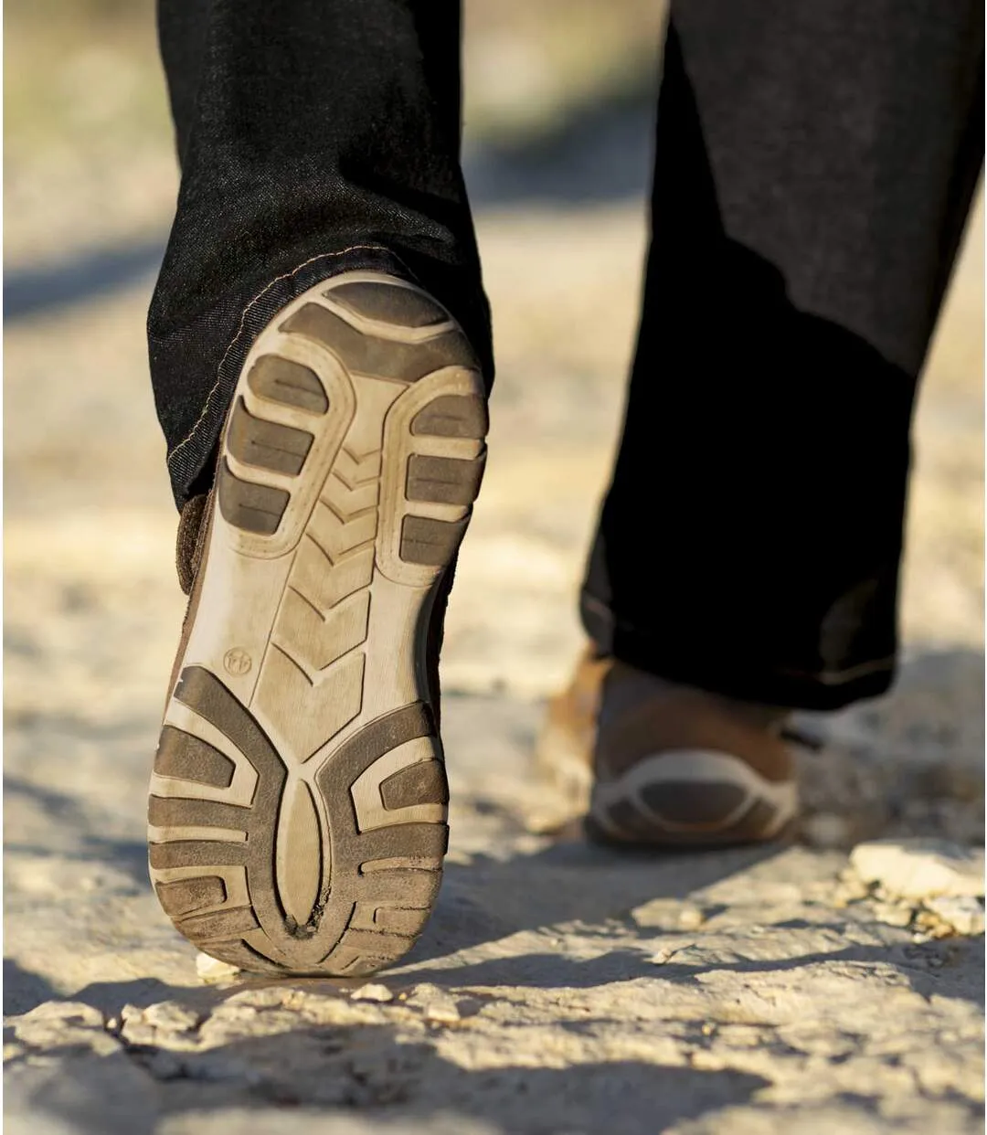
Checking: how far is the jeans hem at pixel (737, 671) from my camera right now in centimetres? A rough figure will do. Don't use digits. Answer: one hundred three centimetres
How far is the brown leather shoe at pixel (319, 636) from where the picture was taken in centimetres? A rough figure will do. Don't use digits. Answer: seventy-nine centimetres
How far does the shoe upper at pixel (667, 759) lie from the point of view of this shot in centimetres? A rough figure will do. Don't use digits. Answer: one hundred five centimetres
